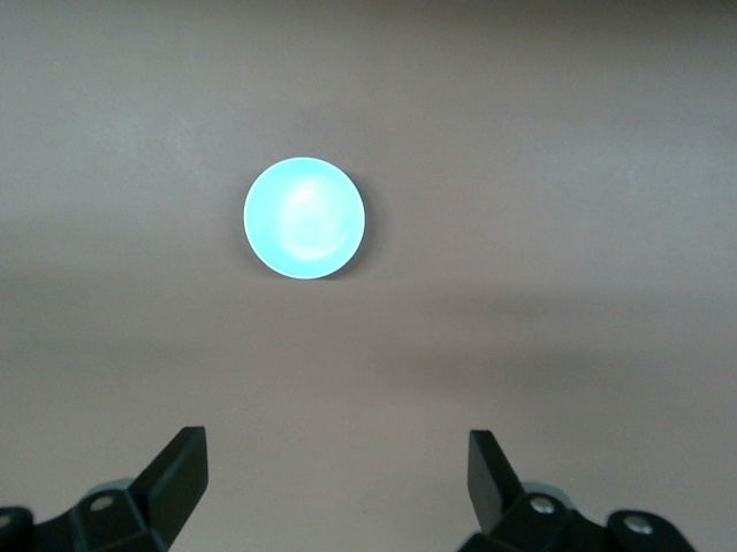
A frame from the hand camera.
Width-wise, the blue bowl at pixel x=304, y=216 comes in at 5in.
The camera's distance to the blue bowl at pixel x=304, y=216 comes out to 19in.
